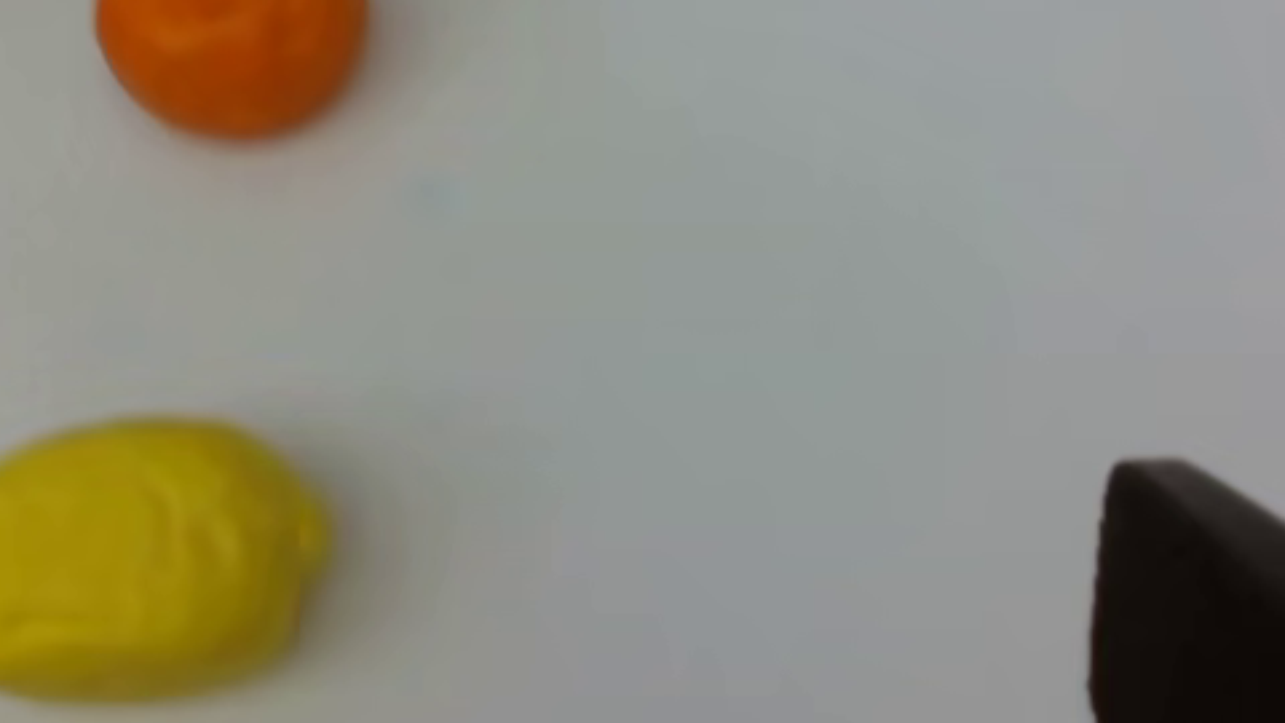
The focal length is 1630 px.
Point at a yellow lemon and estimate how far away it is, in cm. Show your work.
Pixel: (135, 560)
Edges: (125, 425), (158, 694)
Apparent span = √((158 − 125)² + (694 − 425)²) = 271 px
True span ≈ 5.3 cm
Depth = focal length × true span ÷ apparent span = 1630 × 5.3 ÷ 271 = 31.9 cm
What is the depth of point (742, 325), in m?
0.393
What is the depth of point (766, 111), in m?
0.427
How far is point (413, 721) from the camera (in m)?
0.352
